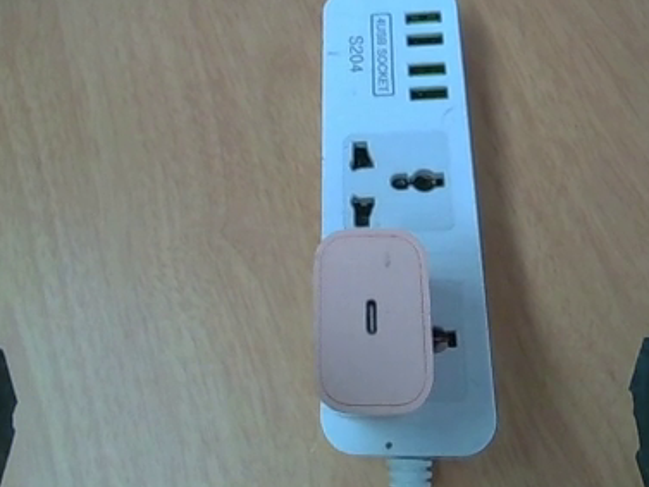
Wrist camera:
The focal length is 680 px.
<question>Checking: how far is the white power strip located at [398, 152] from my camera right now? Roughly is fine. Reply in plain English.</question>
<answer>22 cm or so.</answer>
<question>Relative to the hand, does the white power strip fall on the left or right? Reply in plain English.</question>
<answer>The answer is right.</answer>
